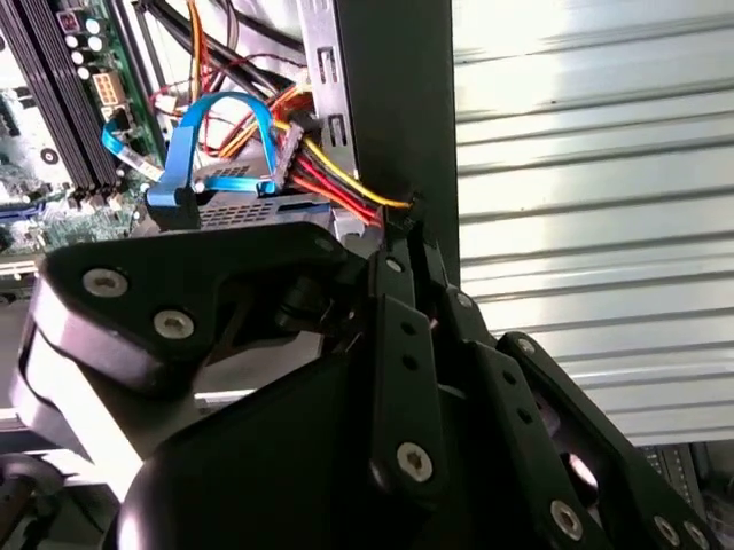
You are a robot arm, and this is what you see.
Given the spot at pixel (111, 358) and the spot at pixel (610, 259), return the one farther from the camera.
I'd go with the spot at pixel (610, 259).
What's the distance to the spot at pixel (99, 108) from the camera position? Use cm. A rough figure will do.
About 31 centimetres from the camera.
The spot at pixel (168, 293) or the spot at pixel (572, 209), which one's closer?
The spot at pixel (168, 293), I think.
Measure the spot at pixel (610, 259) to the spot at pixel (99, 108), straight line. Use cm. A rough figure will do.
They're about 41 centimetres apart.
